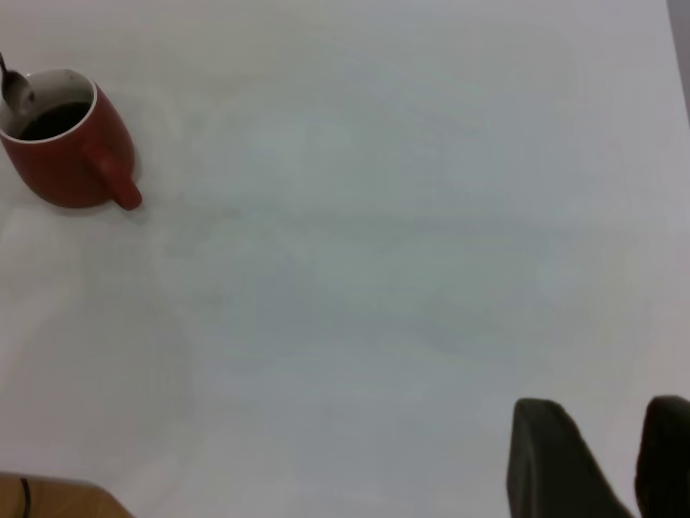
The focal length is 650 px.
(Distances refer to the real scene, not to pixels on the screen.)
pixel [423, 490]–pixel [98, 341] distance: 266 millimeters
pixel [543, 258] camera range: 541 millimeters
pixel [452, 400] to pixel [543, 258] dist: 147 millimeters
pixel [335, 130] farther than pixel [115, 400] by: 124 millimeters
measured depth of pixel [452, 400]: 483 millimeters
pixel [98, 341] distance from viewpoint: 506 millimeters
